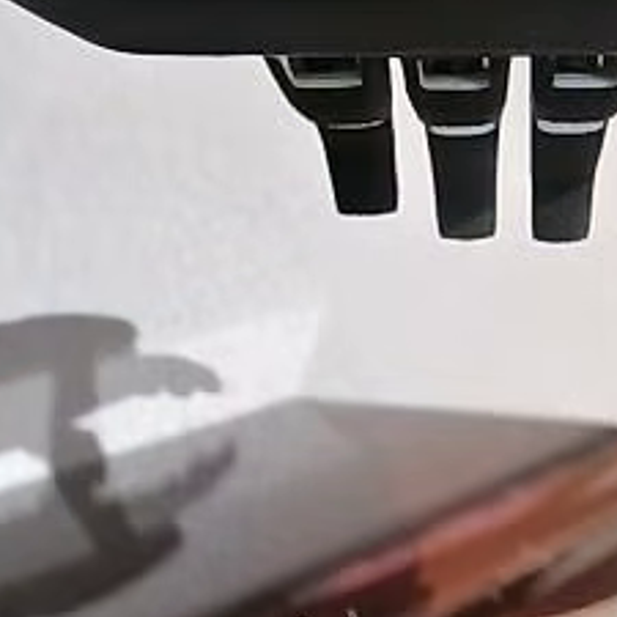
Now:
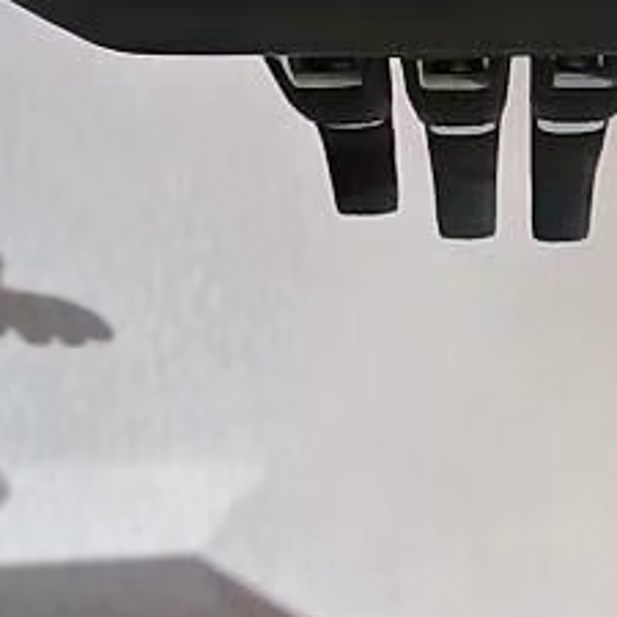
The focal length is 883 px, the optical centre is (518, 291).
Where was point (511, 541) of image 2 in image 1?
[596, 305]
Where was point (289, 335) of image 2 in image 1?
[307, 172]
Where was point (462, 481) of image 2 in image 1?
[528, 262]
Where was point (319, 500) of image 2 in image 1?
[397, 317]
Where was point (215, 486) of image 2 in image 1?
[293, 332]
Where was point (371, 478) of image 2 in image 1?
[439, 284]
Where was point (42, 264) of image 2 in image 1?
[41, 171]
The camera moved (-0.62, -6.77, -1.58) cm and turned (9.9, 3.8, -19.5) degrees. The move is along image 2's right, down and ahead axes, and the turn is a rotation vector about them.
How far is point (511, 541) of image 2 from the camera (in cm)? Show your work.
Same point in image 1: (596, 305)
Lens distortion: small
With the camera's turn undone = (596, 305) rotated by (-9.9, -3.8, 19.5) degrees = (504, 472)
Disparity in y = 472 - 541 = -69 px
Pixels from centre = 472 - 291 = 181 px
Depth = (focal length × move down - pixels from centre × move ahead) / disparity = (883 × (-6.77) - 181 × (-1.58)) / (-69) = (-5977.91 - (-285.98)) / (-69) = -5691.93 / (-69) = 82.5 cm
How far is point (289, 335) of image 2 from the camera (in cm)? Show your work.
Same point in image 1: (307, 172)
Lens distortion: small
With the camera's turn undone = (307, 172) rotated by (-9.9, -3.8, 19.5) degrees = (275, 248)
Disparity in y = 248 - 335 = -87 px
Pixels from centre = 248 - 291 = -43 px
Depth = (focal length × move down - pixels from centre × move ahead) / disparity = (883 × (-6.77) - (-43) × (-1.58)) / (-87) = (-5977.91 - 67.94) / (-87) = -6045.85 / (-87) = 69.5 cm
